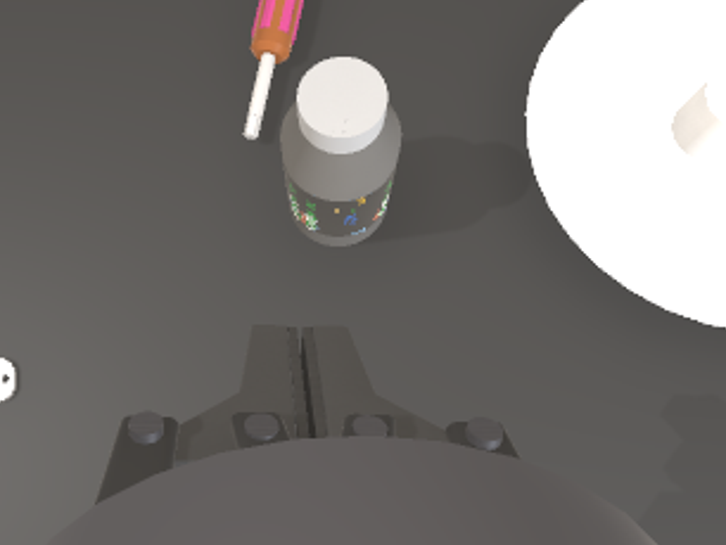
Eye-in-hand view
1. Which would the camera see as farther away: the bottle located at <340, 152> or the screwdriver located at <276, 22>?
screwdriver
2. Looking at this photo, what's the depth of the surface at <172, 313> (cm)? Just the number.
32.3
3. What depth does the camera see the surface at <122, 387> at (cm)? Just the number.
31.3
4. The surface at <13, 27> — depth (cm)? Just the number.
35.6
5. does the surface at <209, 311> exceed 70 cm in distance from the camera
no
